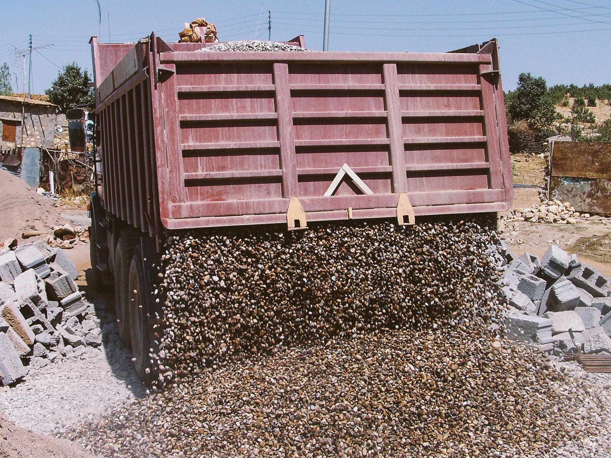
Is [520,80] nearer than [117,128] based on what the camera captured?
No

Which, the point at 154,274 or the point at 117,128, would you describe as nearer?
the point at 154,274

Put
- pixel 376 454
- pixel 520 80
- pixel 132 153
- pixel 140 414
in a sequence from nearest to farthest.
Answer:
pixel 376 454 → pixel 140 414 → pixel 132 153 → pixel 520 80

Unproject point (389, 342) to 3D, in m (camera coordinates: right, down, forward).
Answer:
(0.70, 0.95, 4.85)

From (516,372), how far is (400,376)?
0.99m

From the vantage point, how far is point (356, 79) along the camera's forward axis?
5.00 metres

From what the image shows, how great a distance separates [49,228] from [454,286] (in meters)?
13.7

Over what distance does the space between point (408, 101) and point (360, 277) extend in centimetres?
160

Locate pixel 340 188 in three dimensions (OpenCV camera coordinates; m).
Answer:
(0.30, -0.34, 4.92)

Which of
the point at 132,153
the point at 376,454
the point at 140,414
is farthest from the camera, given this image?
the point at 132,153

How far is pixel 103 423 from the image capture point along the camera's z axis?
464 cm

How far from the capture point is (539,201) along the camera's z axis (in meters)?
16.4

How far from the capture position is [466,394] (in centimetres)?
439

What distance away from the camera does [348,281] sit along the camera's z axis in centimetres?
480

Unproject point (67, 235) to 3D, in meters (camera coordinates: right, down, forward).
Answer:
(-6.14, 0.16, 15.30)

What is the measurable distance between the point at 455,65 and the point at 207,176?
2420 millimetres

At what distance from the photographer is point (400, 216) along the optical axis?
4.89 meters

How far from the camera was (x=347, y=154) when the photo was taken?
4.96 meters

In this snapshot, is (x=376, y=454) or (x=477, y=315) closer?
(x=376, y=454)

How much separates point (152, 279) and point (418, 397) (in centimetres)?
240

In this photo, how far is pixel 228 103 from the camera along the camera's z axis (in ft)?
15.6

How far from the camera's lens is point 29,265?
300 inches

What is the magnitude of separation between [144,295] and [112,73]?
8.51ft
